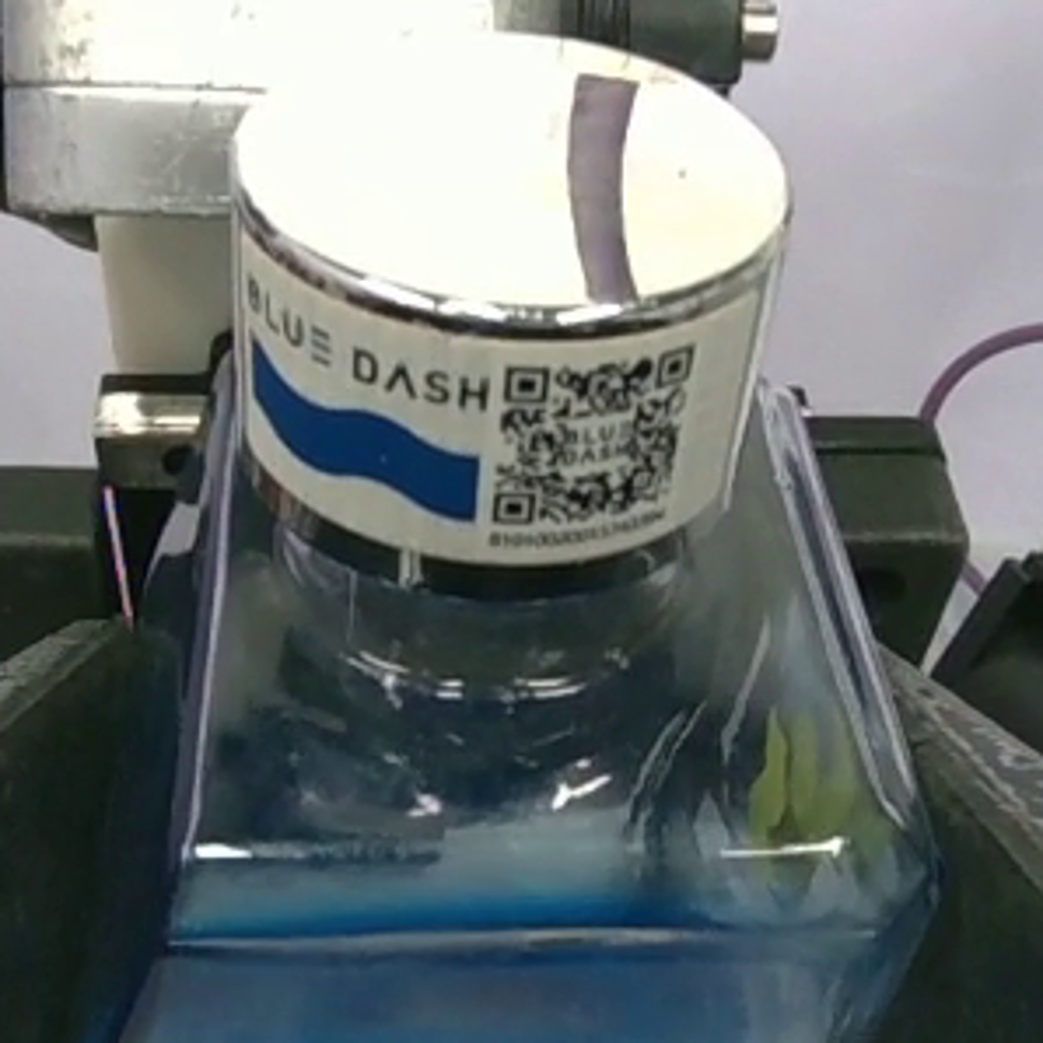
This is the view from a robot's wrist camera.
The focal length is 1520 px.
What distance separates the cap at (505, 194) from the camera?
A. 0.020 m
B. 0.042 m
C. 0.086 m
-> C. 0.086 m
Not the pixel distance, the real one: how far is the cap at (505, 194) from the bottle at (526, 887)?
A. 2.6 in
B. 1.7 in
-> B. 1.7 in
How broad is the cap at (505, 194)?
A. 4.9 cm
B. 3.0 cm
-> B. 3.0 cm
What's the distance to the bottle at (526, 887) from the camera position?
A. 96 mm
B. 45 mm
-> A. 96 mm
